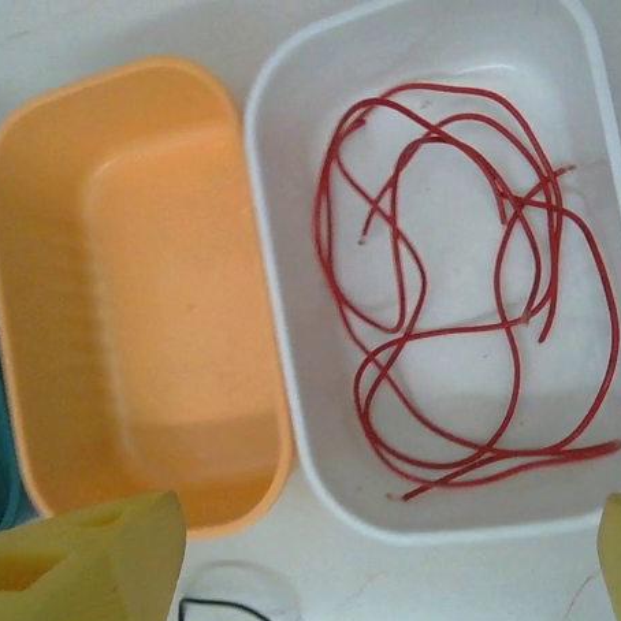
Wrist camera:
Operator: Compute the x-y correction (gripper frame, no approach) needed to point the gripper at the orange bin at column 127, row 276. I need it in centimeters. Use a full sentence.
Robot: Aligning the claw with the orange bin at column 127, row 276 in the tool frame takes 17.0 centimeters left and 5.4 centimeters down.
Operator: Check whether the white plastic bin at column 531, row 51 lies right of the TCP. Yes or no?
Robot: yes
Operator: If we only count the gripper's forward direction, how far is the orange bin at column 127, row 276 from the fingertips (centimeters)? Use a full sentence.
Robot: The along-axis distance from the fingertips to the orange bin at column 127, row 276 works out to 25.3 centimeters.
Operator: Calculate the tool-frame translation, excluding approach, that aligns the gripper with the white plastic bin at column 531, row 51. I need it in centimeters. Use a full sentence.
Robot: The in-plane displacement from the gripper axis to the white plastic bin at column 531, row 51 amounts to 6.9 centimeters right and 7.6 centimeters up.
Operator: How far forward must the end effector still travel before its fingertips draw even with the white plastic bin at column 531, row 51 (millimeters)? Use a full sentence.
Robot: The forward offset of the white plastic bin at column 531, row 51 from the gripper's fingertips along the gripper's axis is 230 millimeters.
